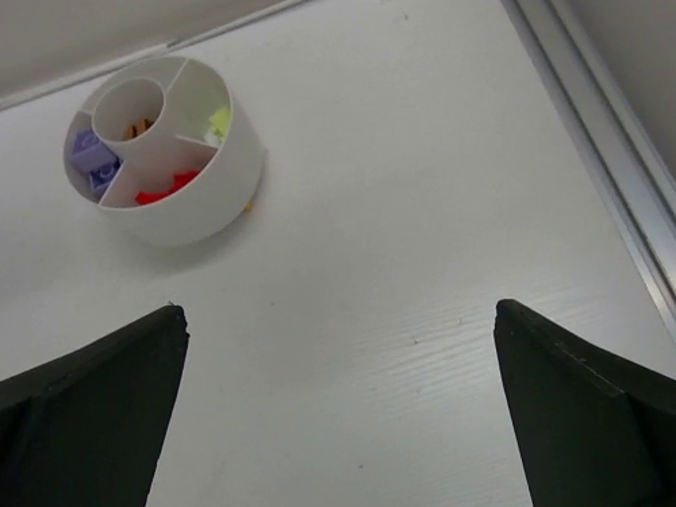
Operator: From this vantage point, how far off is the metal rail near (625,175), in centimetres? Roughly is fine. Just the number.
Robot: 43
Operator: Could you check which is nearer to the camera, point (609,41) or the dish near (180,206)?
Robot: dish near (180,206)
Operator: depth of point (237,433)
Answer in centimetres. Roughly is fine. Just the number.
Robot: 42
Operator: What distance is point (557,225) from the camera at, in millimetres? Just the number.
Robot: 422
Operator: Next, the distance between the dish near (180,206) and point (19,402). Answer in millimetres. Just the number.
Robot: 338
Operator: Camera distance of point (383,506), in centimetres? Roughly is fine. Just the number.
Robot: 37
